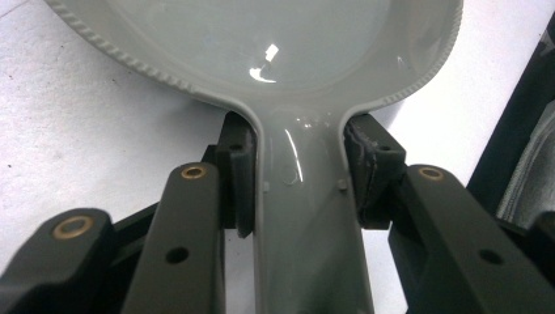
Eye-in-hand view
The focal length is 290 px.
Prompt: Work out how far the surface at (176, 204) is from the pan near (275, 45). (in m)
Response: 0.083 m

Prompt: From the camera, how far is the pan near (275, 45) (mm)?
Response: 120 mm

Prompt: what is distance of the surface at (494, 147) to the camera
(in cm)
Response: 24.3 cm

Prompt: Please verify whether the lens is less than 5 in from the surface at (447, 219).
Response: Yep

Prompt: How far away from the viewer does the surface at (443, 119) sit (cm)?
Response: 15.2 cm

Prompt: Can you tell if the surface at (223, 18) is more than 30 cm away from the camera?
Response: Nope

